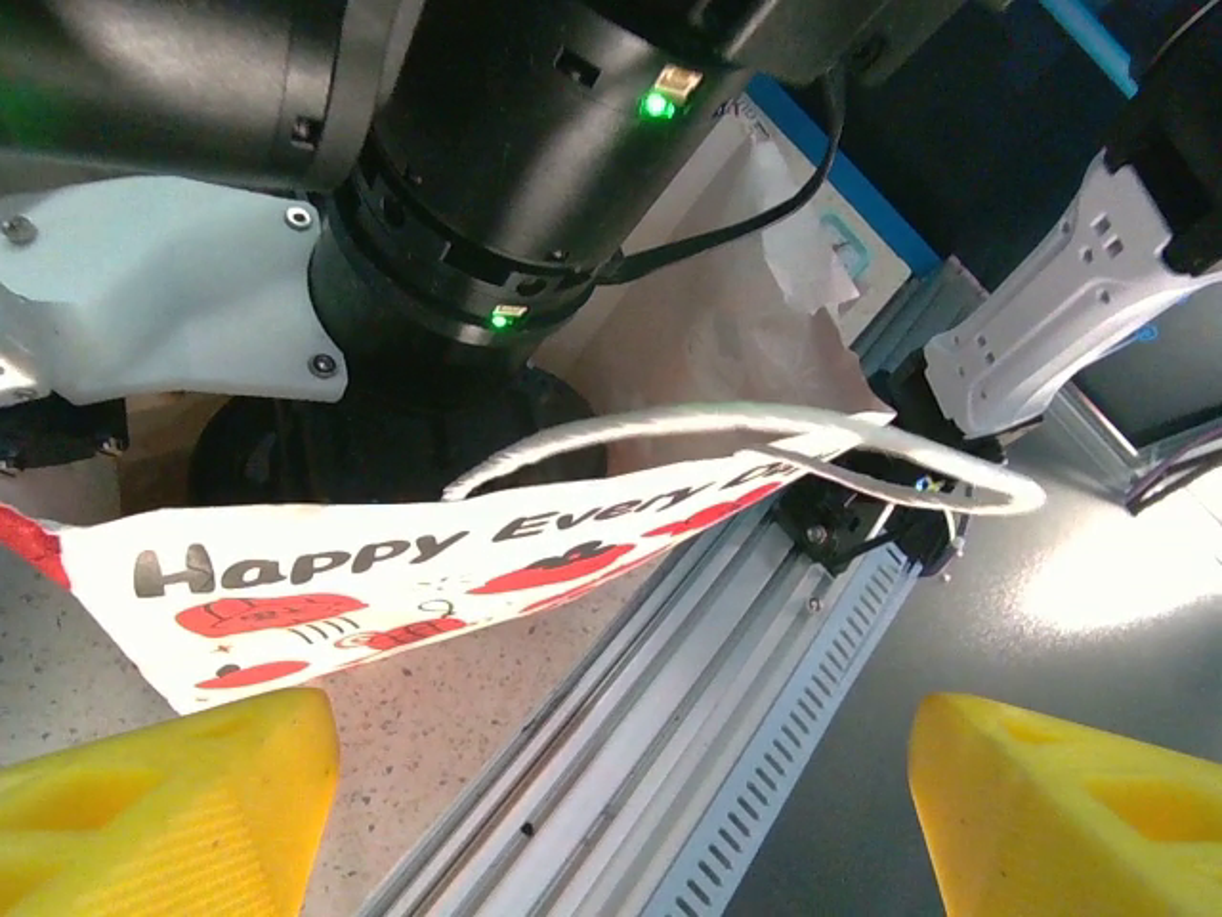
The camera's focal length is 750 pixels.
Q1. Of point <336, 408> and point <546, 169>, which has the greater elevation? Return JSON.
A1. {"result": "point <546, 169>"}

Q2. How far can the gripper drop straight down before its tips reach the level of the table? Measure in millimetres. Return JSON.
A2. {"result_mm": 320}

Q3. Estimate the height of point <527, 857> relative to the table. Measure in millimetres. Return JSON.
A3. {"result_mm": 0}

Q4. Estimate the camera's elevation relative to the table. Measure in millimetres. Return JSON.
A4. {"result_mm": 409}

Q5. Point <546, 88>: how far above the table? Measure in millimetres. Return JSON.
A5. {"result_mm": 336}

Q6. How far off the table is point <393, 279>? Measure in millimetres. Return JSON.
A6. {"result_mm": 285}

